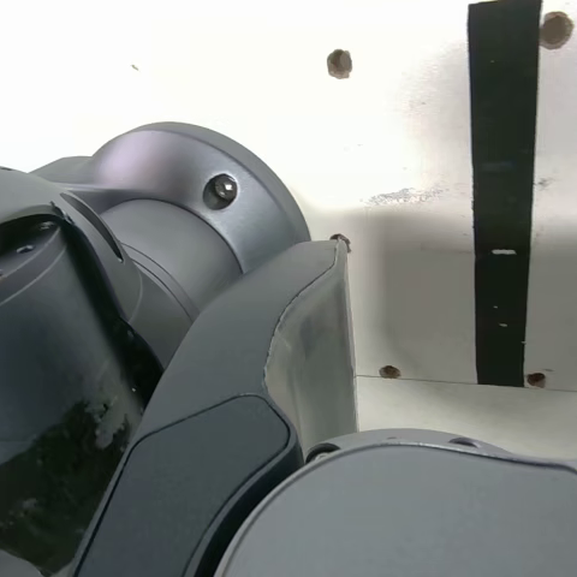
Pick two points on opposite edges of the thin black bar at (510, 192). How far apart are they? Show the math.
Physical size ≈ 2.0 cm
Opposite edges: (473, 191), (533, 193)
Size in pixels = sqrt((533 - 473)^2 + (193 - 191)^2) = 60 px
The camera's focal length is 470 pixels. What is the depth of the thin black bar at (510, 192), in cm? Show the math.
Depth = focal length * physical size / size in pixels = 470 * 2.0 / 60 = 15.7 cm
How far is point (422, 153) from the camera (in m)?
0.161
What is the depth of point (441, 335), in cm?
20.2
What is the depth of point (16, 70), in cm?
18.2
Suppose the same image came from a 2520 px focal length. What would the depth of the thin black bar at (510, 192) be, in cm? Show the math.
Depth = focal length * physical size / size in pixels = 2520 * 2.0 / 60 = 84.0 cm
